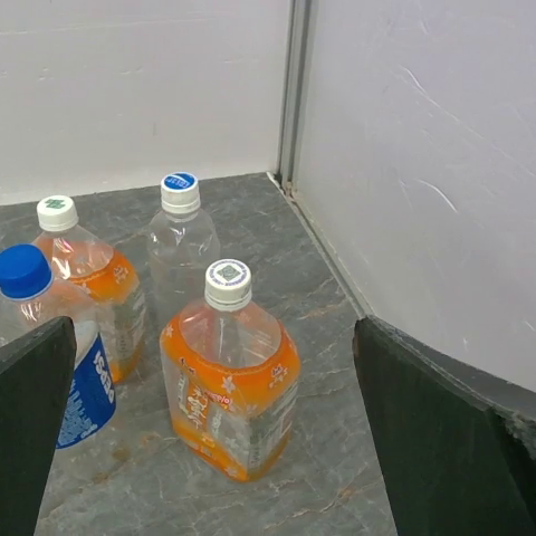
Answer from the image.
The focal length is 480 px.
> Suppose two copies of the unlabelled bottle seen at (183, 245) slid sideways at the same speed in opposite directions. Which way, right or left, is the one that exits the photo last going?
right
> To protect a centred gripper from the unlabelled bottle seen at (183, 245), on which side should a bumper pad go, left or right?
left
